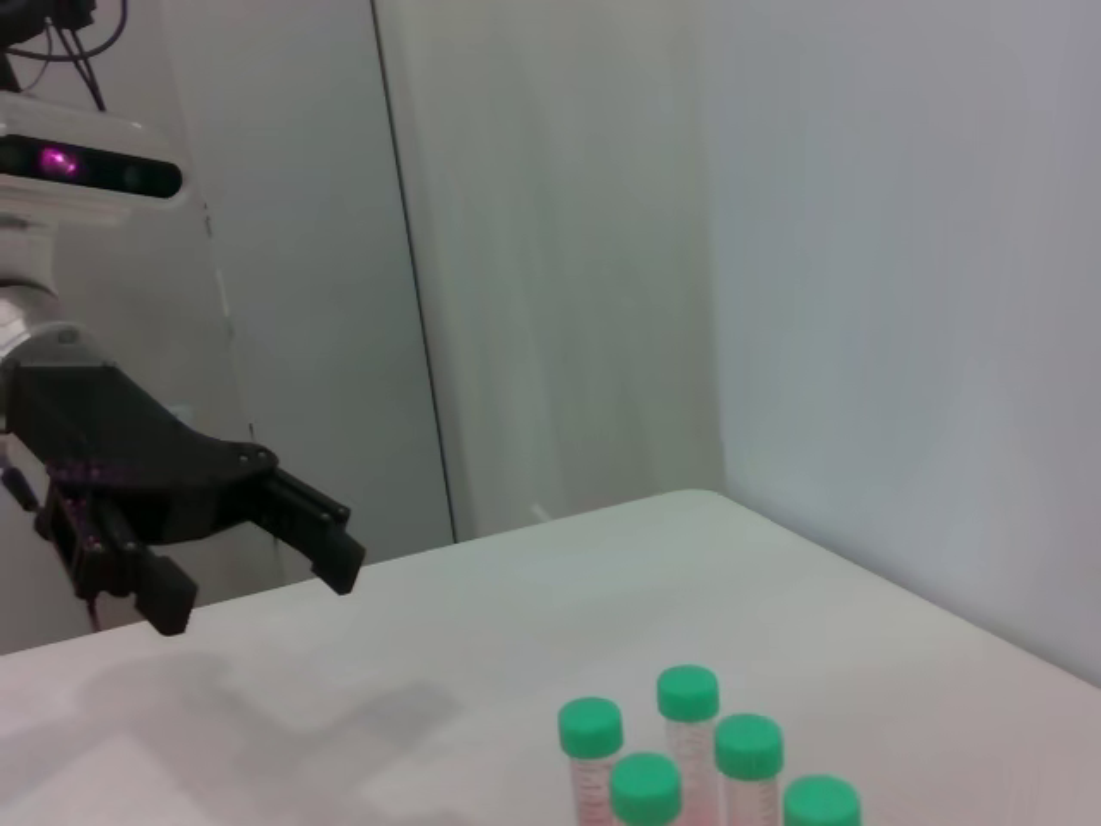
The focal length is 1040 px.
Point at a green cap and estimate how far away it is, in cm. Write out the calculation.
Location: (747, 739)
Endpoints: (714, 747), (781, 747)
Span in the image = 781 - 714 = 67 px
Physical span ≈ 2.1 cm
Depth = focal length * physical span / span in the image = 1040 * 2.1 / 67 = 32.6 cm
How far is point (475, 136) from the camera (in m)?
1.670
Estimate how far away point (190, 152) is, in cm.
193.8
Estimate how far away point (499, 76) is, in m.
1.538
